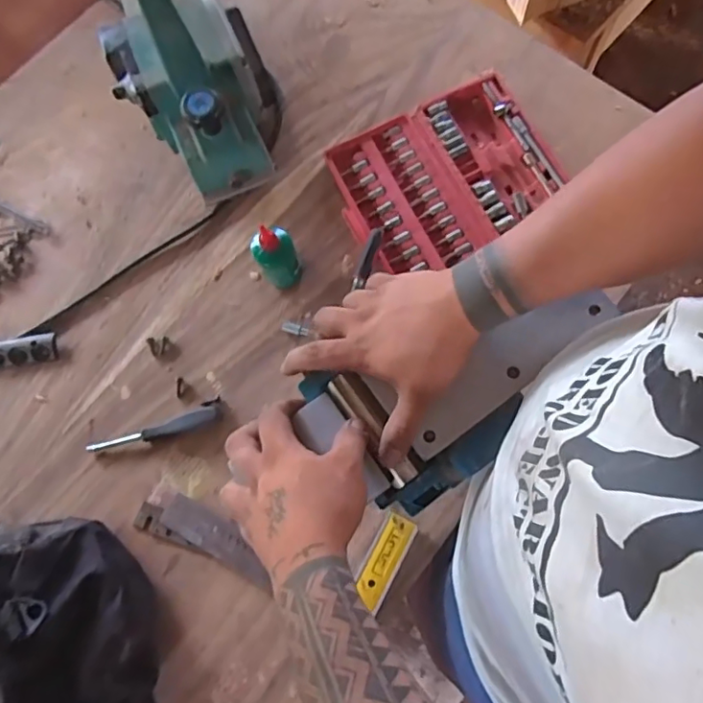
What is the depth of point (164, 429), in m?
0.612
